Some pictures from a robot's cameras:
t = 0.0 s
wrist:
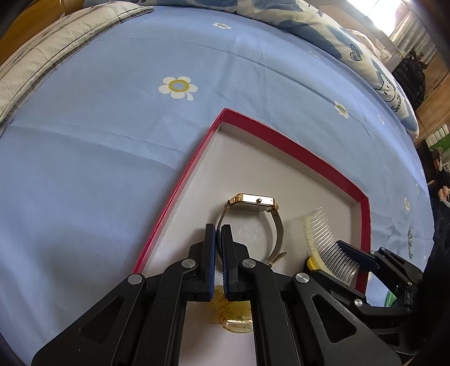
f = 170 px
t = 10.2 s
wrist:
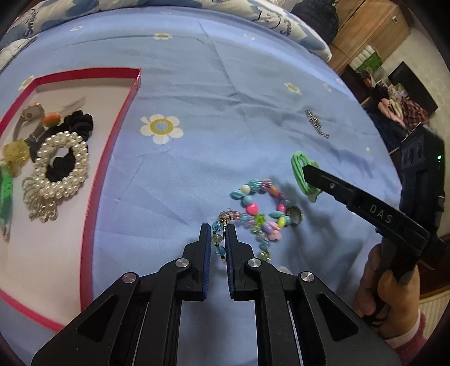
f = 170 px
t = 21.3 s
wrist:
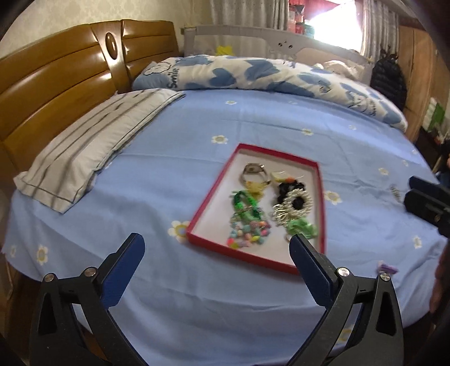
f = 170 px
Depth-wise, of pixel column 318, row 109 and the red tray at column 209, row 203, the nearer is the red tray at column 209, row 203.
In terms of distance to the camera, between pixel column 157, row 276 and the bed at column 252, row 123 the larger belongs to the bed at column 252, row 123.
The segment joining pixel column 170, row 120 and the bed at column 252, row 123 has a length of 29.8 cm.
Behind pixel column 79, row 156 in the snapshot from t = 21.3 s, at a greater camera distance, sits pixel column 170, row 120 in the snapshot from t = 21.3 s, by 24.3 cm.
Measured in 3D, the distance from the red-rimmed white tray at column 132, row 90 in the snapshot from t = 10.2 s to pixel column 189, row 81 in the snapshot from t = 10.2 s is 10.1 cm.
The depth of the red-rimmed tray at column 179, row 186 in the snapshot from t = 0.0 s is 11.0 cm.
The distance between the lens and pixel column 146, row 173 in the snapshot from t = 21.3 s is 38.8 cm.
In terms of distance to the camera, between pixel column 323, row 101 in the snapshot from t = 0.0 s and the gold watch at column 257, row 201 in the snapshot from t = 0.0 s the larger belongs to pixel column 323, row 101 in the snapshot from t = 0.0 s.
